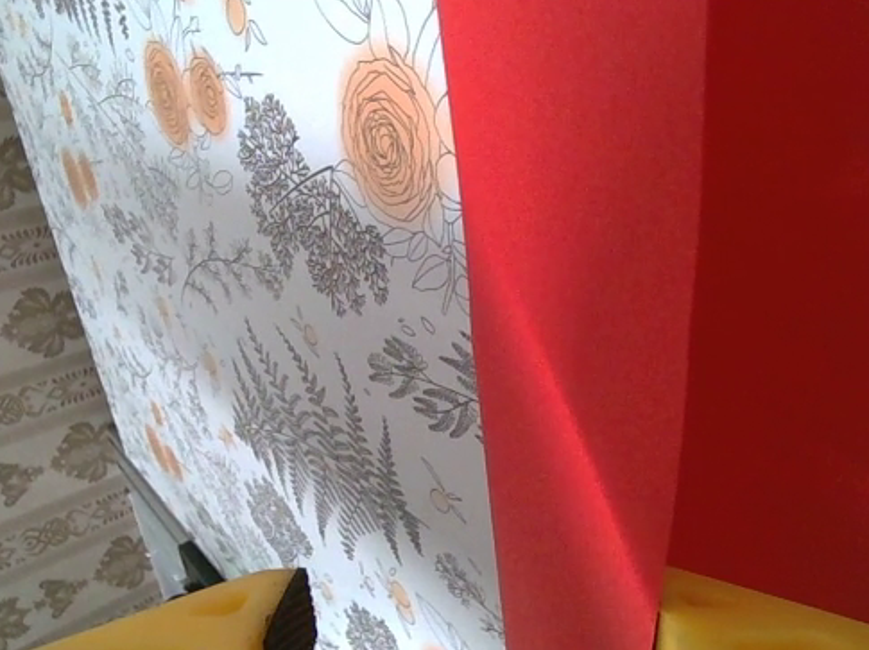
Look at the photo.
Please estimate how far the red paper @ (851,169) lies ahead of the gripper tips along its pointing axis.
0.018 m in the pointing direction.
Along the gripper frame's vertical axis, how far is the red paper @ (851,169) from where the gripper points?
It's 0.053 m up.
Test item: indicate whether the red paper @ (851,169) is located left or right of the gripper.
I'm going with right.
